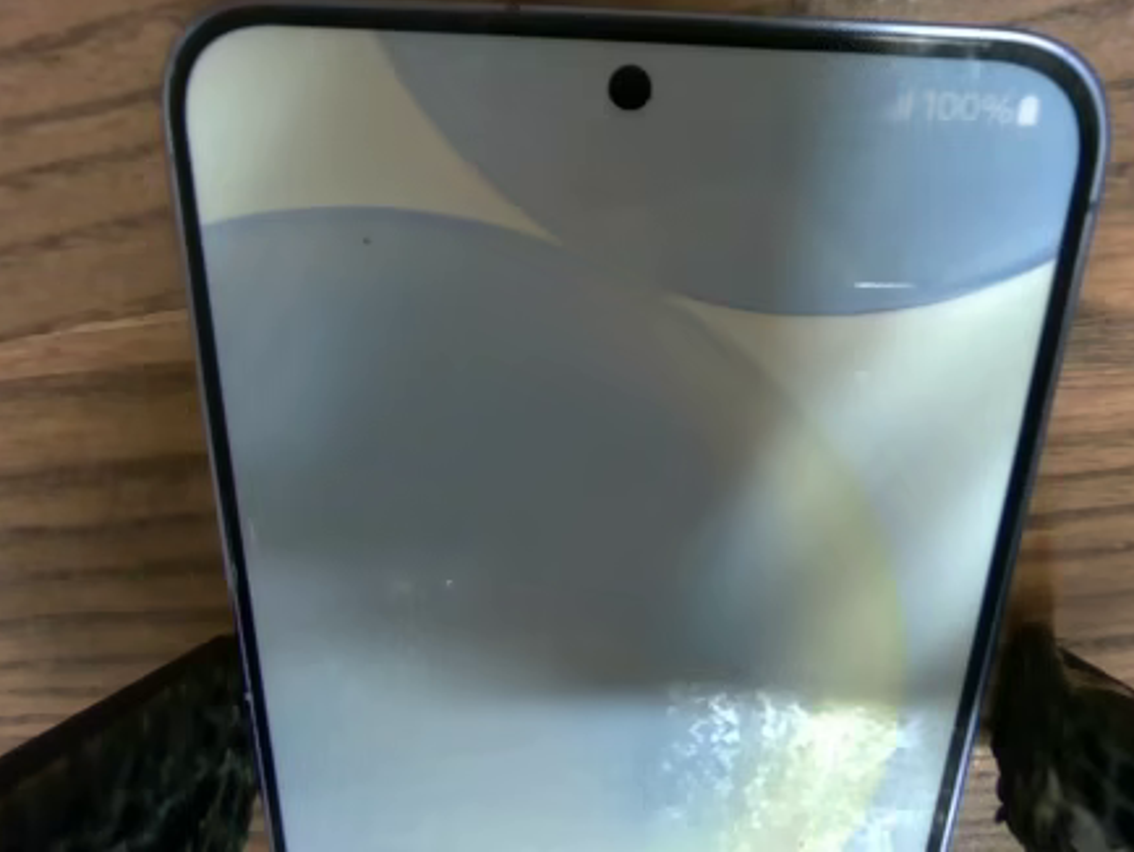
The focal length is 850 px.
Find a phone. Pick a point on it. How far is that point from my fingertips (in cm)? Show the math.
Where the fingertips would meet: at (639, 684), depth ≈ 9.5 cm
Phone: at (636, 265), depth ≈ 7.5 cm
Ahead = object depth - fingertip depth = 7.5 - 9.5 = -2.0 cm
Right of the fingertips ≈ 0.0 cm
Down from the fingertips ≈ -4.4 cm
Straight-line distance = √(ahead² + right² + down²) = √((-2.0)² + 0.0² + (-4.4)²) = 4.8 cm
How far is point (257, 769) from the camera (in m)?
0.094
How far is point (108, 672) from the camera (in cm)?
9.7
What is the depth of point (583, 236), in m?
0.075
